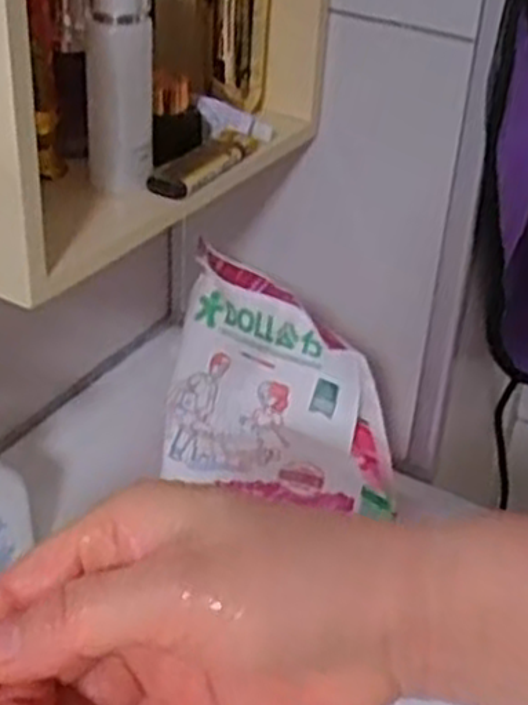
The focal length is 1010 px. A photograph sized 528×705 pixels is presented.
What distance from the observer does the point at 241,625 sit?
0.259m

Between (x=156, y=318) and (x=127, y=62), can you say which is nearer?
(x=127, y=62)

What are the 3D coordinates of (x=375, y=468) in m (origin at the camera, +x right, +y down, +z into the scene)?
(0.067, 0.070, 0.610)

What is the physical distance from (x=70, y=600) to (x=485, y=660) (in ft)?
0.377

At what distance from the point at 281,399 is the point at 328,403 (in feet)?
0.091

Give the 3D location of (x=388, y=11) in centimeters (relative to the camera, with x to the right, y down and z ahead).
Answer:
(7.1, -19.5, 56.6)

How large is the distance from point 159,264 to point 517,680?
52.3cm

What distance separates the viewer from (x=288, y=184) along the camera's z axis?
2.098 feet

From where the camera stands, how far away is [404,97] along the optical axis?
573 mm

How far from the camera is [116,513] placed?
0.288 meters

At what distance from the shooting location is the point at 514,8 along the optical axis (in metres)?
0.516

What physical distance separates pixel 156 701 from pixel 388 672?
0.075 m

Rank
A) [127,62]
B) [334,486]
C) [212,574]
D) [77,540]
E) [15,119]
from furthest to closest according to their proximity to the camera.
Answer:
[334,486], [127,62], [15,119], [77,540], [212,574]

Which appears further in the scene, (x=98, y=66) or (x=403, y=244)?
(x=403, y=244)

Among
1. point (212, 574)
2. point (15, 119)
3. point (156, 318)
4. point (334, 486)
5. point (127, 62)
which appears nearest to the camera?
point (212, 574)

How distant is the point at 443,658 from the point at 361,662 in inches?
0.94

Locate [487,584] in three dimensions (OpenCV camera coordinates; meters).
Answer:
(0.061, 0.063, 0.277)

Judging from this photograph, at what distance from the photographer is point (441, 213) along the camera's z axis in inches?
23.54

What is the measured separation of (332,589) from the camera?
264 mm

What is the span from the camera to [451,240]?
61.0cm

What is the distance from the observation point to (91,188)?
52.4 cm

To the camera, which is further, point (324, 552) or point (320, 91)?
point (320, 91)

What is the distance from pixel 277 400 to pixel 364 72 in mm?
198
